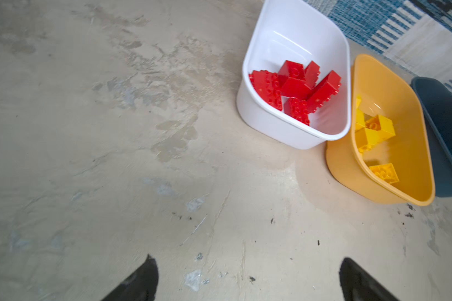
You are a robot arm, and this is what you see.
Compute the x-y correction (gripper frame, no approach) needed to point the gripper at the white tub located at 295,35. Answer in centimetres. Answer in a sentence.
To center the white tub located at 295,35 on the tool axis, the gripper moves 9.6 centimetres to the right and 12.9 centimetres up.
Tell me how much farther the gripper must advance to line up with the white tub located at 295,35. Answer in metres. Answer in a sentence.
Depth-wise, along the approach, the white tub located at 295,35 lies in front of the fingers by 0.361 metres.
